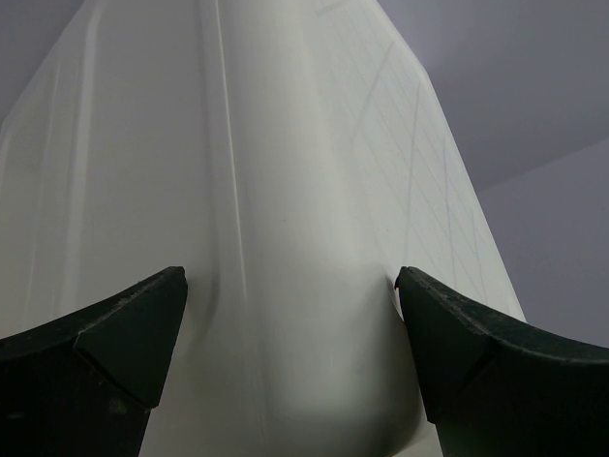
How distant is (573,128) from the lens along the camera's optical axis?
627 mm

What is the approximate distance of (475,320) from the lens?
0.089 m

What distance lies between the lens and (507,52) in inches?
18.67

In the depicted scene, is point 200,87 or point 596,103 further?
point 596,103

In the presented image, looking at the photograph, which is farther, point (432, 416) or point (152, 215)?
point (152, 215)

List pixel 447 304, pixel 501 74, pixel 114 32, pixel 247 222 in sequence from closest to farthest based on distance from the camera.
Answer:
1. pixel 447 304
2. pixel 247 222
3. pixel 114 32
4. pixel 501 74

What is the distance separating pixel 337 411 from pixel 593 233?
29.51 inches

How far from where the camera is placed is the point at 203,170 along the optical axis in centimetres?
16.8

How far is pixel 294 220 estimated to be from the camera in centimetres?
13.8

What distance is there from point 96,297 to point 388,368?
15.9 cm

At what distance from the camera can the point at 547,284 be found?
2.292 feet

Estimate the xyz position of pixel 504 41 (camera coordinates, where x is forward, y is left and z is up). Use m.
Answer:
(0.456, -0.243, 0.227)

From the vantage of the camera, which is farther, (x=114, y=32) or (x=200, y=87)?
(x=114, y=32)

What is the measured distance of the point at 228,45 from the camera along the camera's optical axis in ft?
0.590

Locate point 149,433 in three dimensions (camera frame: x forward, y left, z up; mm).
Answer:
(143, 59, -78)

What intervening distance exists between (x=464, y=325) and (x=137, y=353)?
88mm

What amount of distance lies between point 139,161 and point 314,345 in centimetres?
14.8

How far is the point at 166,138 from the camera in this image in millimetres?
196

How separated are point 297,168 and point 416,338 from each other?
0.248 feet

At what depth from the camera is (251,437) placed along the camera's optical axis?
116 mm

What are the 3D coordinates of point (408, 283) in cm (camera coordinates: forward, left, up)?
(13.7, -3.8, -2.0)

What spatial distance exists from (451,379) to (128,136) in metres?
0.213

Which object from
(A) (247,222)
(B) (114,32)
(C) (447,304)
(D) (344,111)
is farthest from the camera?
(B) (114,32)
